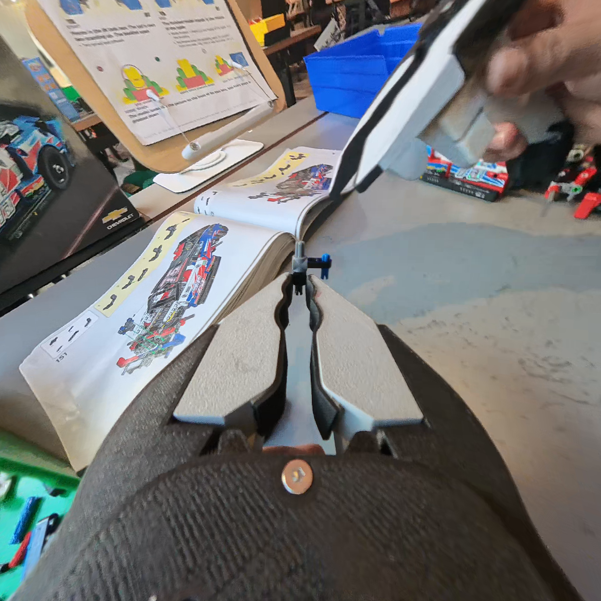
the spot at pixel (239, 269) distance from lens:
24 cm.
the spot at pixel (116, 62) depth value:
36 cm.
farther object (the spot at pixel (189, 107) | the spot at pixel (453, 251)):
The spot at pixel (189, 107).
